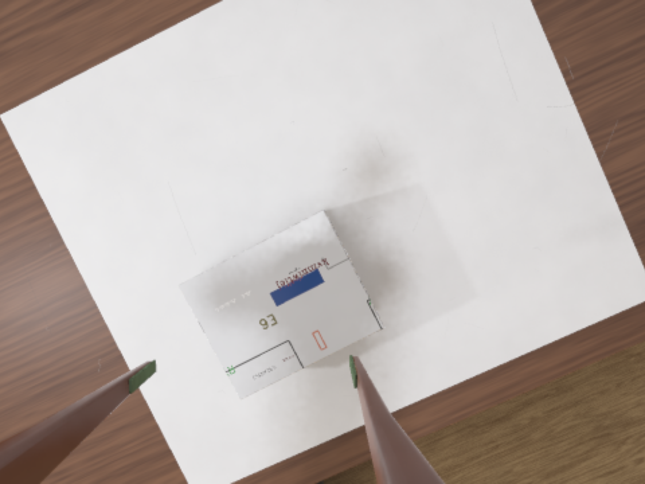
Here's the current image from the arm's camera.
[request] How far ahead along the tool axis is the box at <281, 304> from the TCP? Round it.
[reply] 10 centimetres
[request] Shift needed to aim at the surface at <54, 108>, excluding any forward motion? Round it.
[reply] left: 20 centimetres; up: 17 centimetres
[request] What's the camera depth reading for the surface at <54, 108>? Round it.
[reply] 31 centimetres
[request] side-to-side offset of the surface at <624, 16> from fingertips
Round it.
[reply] right: 29 centimetres
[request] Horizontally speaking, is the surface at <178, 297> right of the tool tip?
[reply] no
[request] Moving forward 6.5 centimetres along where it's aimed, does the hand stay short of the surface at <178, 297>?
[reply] yes
